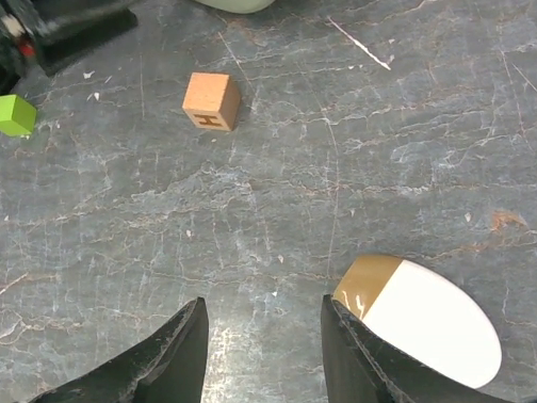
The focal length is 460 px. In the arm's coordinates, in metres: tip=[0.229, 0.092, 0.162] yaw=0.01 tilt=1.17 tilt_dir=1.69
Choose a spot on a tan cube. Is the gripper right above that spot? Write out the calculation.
Tan cube: pixel (212, 100)
Where the gripper would land: (327, 344)
Error right in the image ≈ -0.071 m
Error up in the image ≈ 0.169 m
Image right, in the arm's axes = (cos(yaw), sin(yaw)) = (cos(0.01), sin(0.01)) = (1.000, 0.010)
Image up, in the arm's axes = (-sin(yaw), cos(yaw)) = (-0.010, 1.000)
Move = error right * image right + error up * image up = -0.071 * (1.000, 0.010) + 0.169 * (-0.010, 1.000) = (-0.073, 0.168) m
New position = tip + move = (0.229, 0.092) + (-0.073, 0.168) = (0.156, 0.260) m
Distance to move = sqrt((-0.073)^2 + 0.168^2) = 0.183 m
Lined up (within 0.02 m)? 0.183 >= 0.02, so no
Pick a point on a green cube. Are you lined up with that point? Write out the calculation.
Green cube: pixel (12, 112)
Where the gripper would land: (327, 344)
Error right in the image ≈ -0.251 m
Error up in the image ≈ 0.193 m
Image right, in the arm's axes = (cos(yaw), sin(yaw)) = (cos(0.01), sin(0.01)) = (1.000, 0.010)
Image up, in the arm's axes = (-sin(yaw), cos(yaw)) = (-0.010, 1.000)
Move = error right * image right + error up * image up = -0.251 * (1.000, 0.010) + 0.193 * (-0.010, 1.000) = (-0.253, 0.190) m
New position = tip + move = (0.229, 0.092) + (-0.253, 0.190) = (-0.024, 0.282) m
Distance to move = sqrt((-0.253)^2 + 0.190^2) = 0.316 m
Lined up (within 0.02 m)? 0.316 >= 0.02, so no
